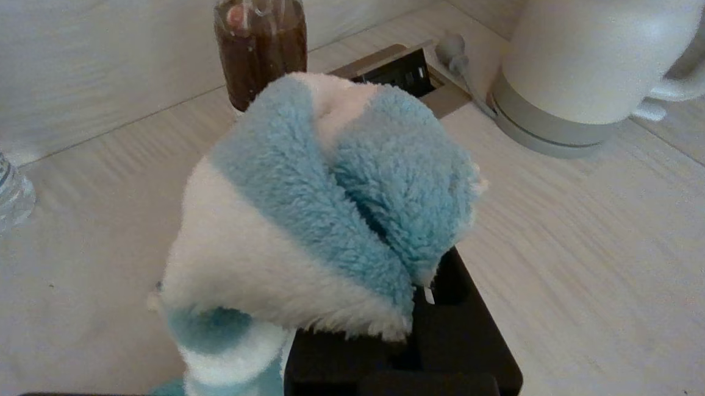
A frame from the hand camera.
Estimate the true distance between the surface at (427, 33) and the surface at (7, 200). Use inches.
20.3in
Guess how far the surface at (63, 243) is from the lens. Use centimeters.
32.9cm
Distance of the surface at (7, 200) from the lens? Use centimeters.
33.0cm
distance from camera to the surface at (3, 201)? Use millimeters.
328mm
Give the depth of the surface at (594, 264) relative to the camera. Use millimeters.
373mm
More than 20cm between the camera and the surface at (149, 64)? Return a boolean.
True
